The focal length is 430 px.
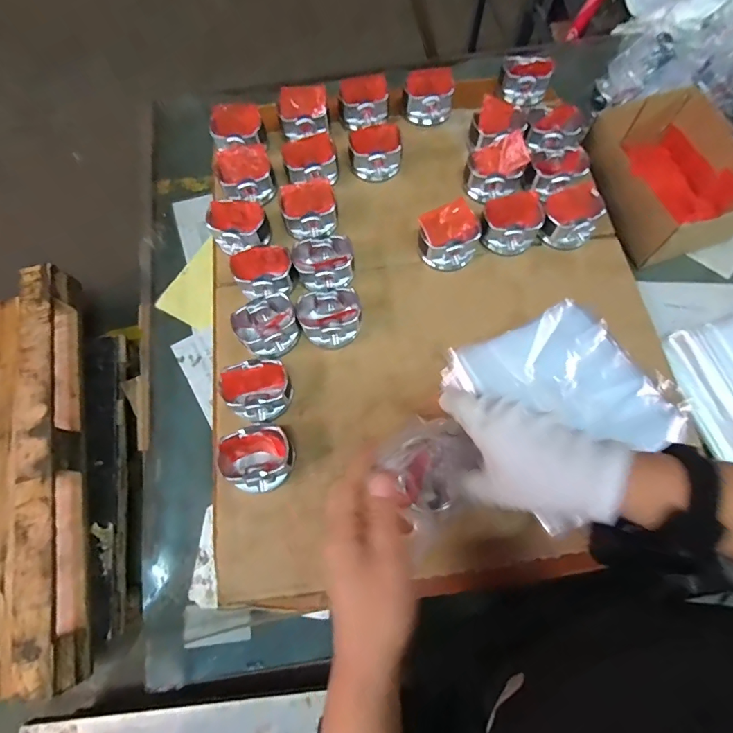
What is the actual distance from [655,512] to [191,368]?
51.5 centimetres

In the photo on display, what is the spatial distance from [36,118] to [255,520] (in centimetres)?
252.6

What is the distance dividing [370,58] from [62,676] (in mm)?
2191

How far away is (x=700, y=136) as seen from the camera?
0.602 metres

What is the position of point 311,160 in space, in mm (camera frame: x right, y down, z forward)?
(-73, -273, 572)

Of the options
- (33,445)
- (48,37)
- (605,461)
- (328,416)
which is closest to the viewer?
(605,461)

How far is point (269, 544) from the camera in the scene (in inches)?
16.93

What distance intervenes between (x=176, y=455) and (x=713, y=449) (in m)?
0.622

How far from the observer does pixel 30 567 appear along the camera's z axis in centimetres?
96.7

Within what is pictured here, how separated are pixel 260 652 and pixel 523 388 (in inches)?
15.68

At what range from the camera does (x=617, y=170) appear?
1.870ft

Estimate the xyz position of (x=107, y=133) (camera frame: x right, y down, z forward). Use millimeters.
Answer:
(-1253, -1126, 2090)

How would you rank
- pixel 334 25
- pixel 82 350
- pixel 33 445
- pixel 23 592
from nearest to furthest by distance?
pixel 23 592
pixel 33 445
pixel 82 350
pixel 334 25

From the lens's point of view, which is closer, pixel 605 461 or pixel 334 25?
pixel 605 461

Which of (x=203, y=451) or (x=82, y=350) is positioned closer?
(x=203, y=451)

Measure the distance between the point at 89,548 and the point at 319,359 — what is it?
1007mm

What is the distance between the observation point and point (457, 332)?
0.499 m

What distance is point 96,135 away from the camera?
2.102 metres

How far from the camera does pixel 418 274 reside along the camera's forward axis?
1.744 feet

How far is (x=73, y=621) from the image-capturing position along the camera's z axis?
3.297ft

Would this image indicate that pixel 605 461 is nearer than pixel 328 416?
Yes

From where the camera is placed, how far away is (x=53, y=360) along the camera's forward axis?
1.154 meters

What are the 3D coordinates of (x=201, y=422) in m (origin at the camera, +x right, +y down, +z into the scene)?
(-0.207, 0.070, 0.542)
